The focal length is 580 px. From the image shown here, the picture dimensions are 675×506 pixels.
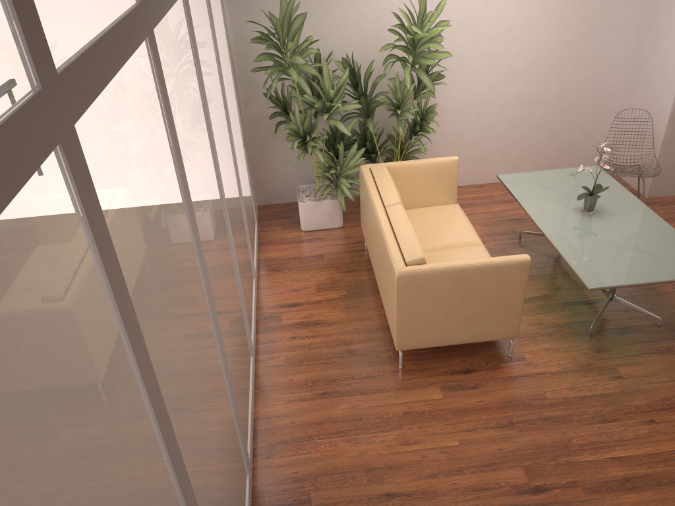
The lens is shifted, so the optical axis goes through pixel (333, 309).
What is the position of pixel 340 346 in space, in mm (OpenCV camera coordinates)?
(53, 272, 4311)

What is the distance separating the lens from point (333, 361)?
4.18 metres

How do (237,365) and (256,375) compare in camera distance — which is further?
(256,375)

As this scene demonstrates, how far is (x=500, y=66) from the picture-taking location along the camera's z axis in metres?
5.72

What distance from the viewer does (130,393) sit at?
1379 mm

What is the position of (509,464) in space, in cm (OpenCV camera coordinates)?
(102, 90, 335)

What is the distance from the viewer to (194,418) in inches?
80.3

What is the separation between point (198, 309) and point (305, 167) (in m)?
4.10

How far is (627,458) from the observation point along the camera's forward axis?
3334 mm

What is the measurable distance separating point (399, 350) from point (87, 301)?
2966 millimetres

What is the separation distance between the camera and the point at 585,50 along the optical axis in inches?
224

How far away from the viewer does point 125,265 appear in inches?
56.9

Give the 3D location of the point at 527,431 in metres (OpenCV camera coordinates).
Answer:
(1.18, 0.74, 3.55)

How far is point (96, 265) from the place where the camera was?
125 cm

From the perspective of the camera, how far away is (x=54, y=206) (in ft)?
3.49

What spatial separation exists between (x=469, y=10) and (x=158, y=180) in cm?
461

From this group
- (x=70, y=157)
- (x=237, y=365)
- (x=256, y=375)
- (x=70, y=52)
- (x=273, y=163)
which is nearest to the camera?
(x=70, y=157)

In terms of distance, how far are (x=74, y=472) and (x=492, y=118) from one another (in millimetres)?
5868

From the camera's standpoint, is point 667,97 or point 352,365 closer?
point 352,365

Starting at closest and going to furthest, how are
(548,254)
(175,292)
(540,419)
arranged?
(175,292)
(540,419)
(548,254)

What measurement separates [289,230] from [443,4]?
241cm

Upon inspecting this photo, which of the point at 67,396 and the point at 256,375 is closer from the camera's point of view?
the point at 67,396

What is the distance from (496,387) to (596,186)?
1885mm
